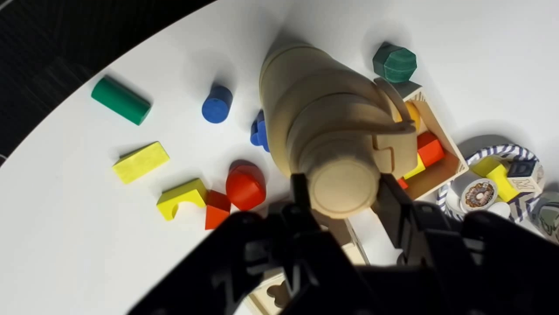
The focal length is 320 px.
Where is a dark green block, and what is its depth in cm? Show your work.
Pixel: (111, 93)
Edges: (114, 111), (128, 89)
Apparent size = √((128 − 114)² + (111 − 89)²) = 26 px
True size ≈ 3.1 cm
Depth = focal length × true size / apparent size = 320 × 3.1 / 26 = 38.2 cm
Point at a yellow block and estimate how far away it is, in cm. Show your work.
Pixel: (146, 159)
Edges: (117, 175), (163, 148)
Apparent size = √((163 − 117)² + (175 − 148)²) = 53 px
True size ≈ 7.1 cm
Depth = focal length × true size / apparent size = 320 × 7.1 / 53 = 42.9 cm
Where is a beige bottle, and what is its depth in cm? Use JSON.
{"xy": [338, 141], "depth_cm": 16.6}
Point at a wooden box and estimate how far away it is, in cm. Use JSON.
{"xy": [451, 166], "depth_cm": 41.6}
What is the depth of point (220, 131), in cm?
43.3
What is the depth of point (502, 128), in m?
0.451
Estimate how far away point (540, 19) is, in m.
0.392
